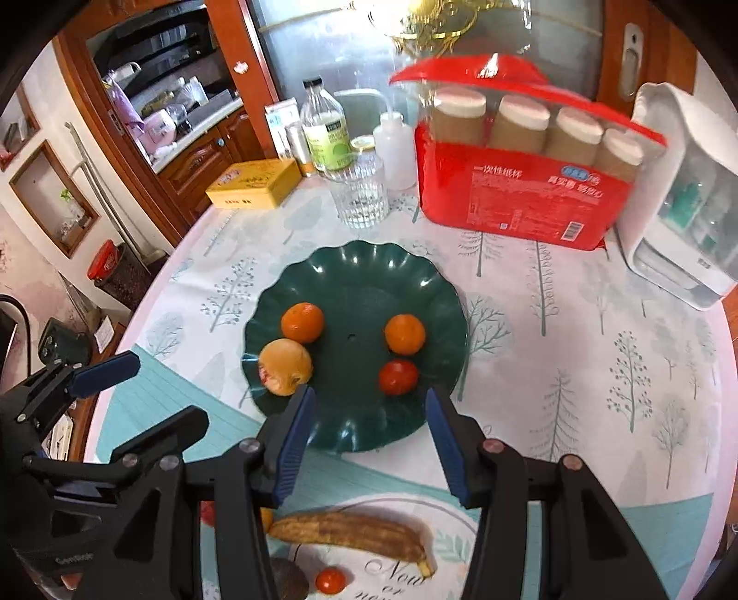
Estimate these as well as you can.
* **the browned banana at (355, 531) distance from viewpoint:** 7.3 inches
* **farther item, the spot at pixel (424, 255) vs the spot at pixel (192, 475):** the spot at pixel (424, 255)
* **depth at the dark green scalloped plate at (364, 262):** 13.3 inches
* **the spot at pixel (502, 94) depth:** 7.7 inches
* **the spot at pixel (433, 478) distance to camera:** 8.9 inches
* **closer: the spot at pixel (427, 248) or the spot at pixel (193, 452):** the spot at pixel (193, 452)
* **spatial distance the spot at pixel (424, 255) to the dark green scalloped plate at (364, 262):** 3.2 inches
